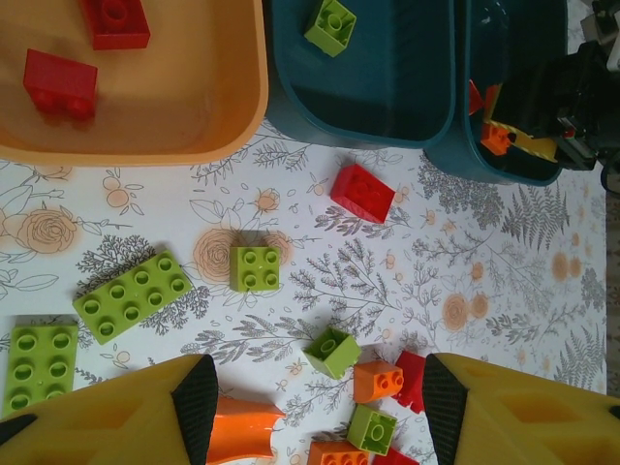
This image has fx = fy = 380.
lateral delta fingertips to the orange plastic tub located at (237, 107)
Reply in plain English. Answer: Roughly 5.3 centimetres left for the orange plastic tub located at (237, 107).
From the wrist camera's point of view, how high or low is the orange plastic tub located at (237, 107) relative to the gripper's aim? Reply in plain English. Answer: About 3.8 centimetres up.
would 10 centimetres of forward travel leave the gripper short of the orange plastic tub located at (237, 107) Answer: yes
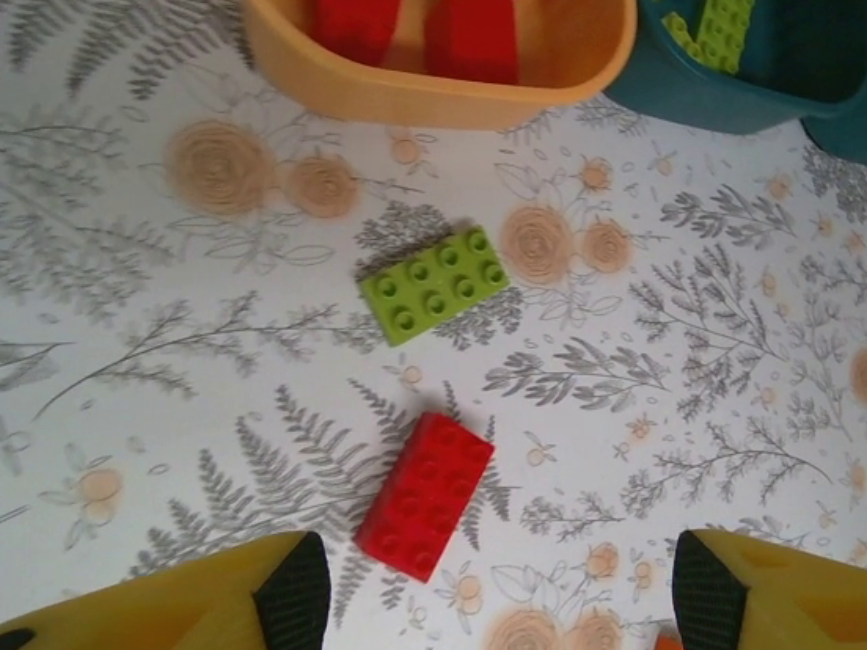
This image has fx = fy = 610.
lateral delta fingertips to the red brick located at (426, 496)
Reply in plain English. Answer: Roughly 2.8 centimetres left for the red brick located at (426, 496).
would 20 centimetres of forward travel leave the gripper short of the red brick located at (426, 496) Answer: no
